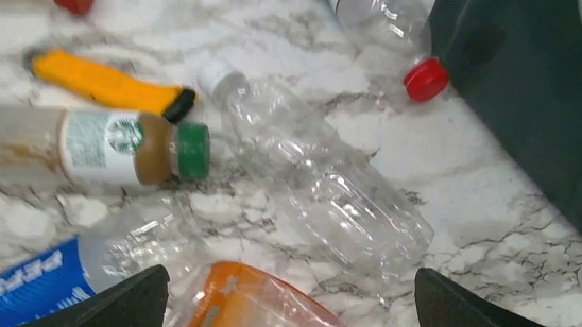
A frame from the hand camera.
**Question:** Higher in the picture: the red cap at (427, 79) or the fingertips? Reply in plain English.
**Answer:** In the picture, the red cap at (427, 79) appears higher than the fingertips.

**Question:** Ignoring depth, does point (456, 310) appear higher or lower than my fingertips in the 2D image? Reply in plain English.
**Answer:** In the 2D image, point (456, 310) appears lower than the fingertips.

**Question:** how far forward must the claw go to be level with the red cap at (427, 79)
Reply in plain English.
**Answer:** Around 21.0 cm to go.

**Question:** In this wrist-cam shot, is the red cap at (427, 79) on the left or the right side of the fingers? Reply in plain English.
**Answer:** Right, that's it.

